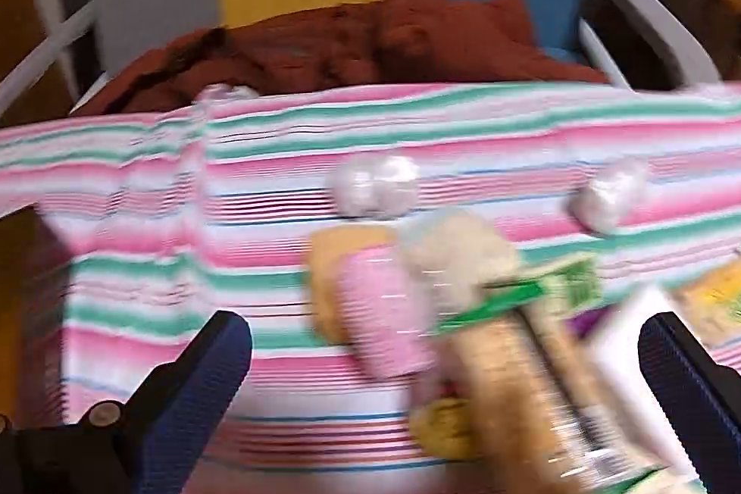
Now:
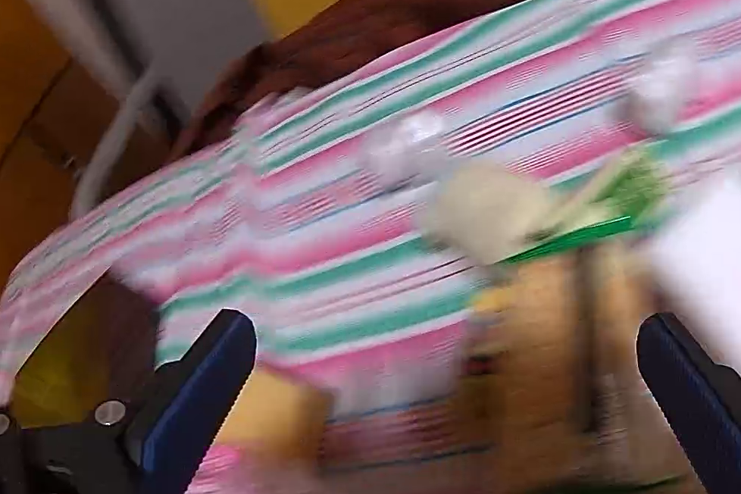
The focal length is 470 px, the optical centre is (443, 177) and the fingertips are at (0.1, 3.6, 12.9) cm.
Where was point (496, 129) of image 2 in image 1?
[459, 189]
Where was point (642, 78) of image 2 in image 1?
[597, 183]
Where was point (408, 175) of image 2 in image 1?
[373, 208]
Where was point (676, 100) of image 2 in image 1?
[621, 208]
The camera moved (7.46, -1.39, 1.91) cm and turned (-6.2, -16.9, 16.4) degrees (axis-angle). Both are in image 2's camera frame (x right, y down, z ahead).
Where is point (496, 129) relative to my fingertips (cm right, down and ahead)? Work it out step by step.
In image 1: (459, 189)
Lens distortion: small
Without the rotation = (459, 189) rotated by (6.2, 16.9, -16.4) degrees = (597, 112)
Shift in x = 597 - 496 = 101 px
Pixels from centre = 597 - 443 = 154 px
Depth = (focal length * move right - pixels from centre * move ahead) / shift = (470 * 7.46 - 154 * 1.91) / 101 = (3506.2 - 294.14) / 101 = 3212.06 / 101 = 31.8 cm
Right of the camera = (x - centre x) * depth / focal length = (496 - 443) * 31.8 / 470 = 3.6 cm
Down from the camera = (y - centre y) * depth / focal length = (129 - 177) * 31.8 / 470 = -3.2 cm
Offset = (right, down, depth) - fingertips = (3.6, -3.2, 31.8) - (0.1, 3.6, 12.9) = (3.5, -6.8, 18.9) cm
Between the fingers? no
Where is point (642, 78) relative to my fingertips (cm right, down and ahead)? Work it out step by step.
In image 1: (597, 183)
Lens distortion: large, but it mostly cancels out here
Without the rotation = (597, 183) rotated by (6.2, 16.9, -16.4) degrees = (760, 56)
Shift in x = 760 - 642 = 118 px
Pixels from centre = 760 - 443 = 317 px
Depth = (focal length * move right - pixels from centre * move ahead) / shift = (470 * 7.46 - 317 * 1.91) / 118 = (3506.2 - 605.47) / 118 = 2900.73 / 118 = 24.6 cm
Right of the camera ~ 11.4 cm
Down from the camera ~ -5.6 cm
Offset = (right, down, depth) - fingertips = (11.4, -5.6, 24.6) - (0.1, 3.6, 12.9) = (11.3, -9.2, 11.7) cm
Between the fingers? no
